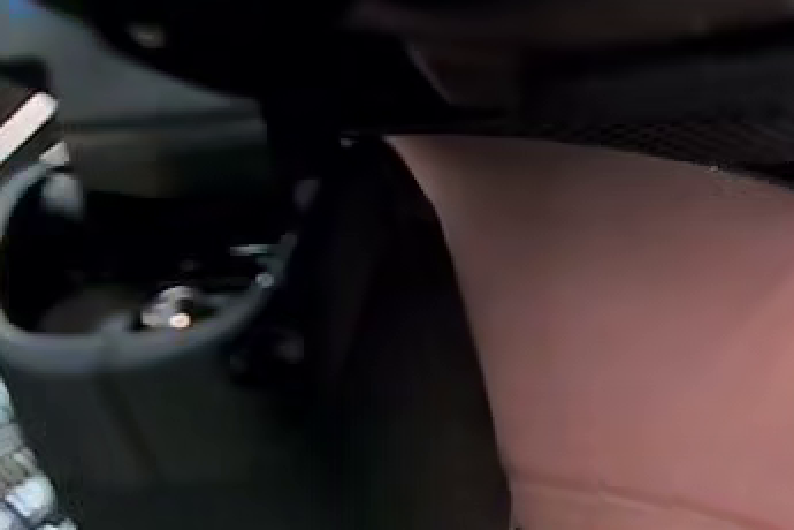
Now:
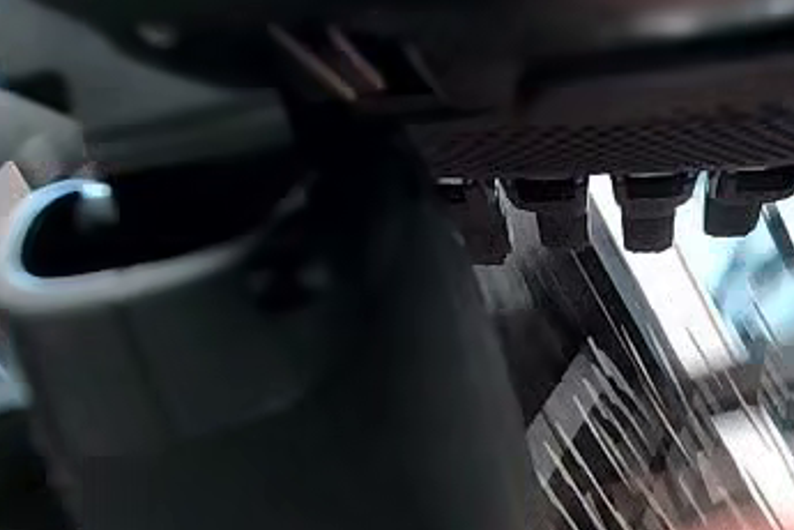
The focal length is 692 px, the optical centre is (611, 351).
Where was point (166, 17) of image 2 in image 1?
on the gripper
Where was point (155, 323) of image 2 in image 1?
on the gripper
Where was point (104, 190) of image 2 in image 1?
on the gripper
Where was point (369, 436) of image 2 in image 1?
on the gripper
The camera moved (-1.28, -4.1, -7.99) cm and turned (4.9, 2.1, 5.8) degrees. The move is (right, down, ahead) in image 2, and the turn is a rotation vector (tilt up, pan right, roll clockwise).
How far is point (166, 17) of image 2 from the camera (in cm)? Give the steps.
Same point in image 1: it moves with the camera, so can't triangulate
Estimated depth ≈ 4.7 cm
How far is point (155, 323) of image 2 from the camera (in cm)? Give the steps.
Same point in image 1: it moves with the camera, so can't triangulate
Estimated depth ≈ 4.7 cm
